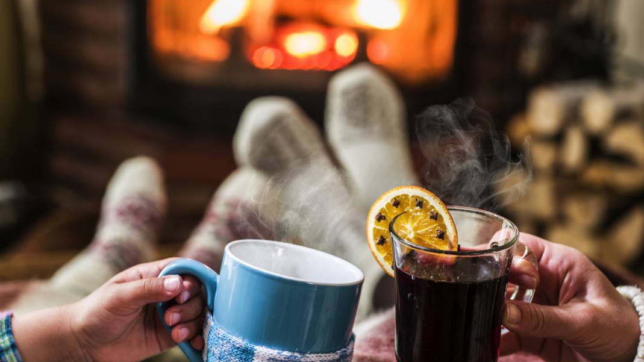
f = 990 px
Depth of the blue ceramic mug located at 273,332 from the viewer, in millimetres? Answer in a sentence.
From the viewpoint of this photo, the blue ceramic mug located at 273,332 is 562 mm away.
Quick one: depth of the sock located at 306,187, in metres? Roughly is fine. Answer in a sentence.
The distance from the camera to the sock located at 306,187 is 1.22 m.
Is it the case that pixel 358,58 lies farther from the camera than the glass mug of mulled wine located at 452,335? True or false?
true
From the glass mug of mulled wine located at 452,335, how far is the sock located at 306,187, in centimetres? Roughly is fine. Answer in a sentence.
The 3D distance between the glass mug of mulled wine located at 452,335 and the sock located at 306,187 comes to 67 cm.
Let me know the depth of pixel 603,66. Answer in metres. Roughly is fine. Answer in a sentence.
Looking through the camera, pixel 603,66 is about 1.63 m away.
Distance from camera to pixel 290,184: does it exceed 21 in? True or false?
true
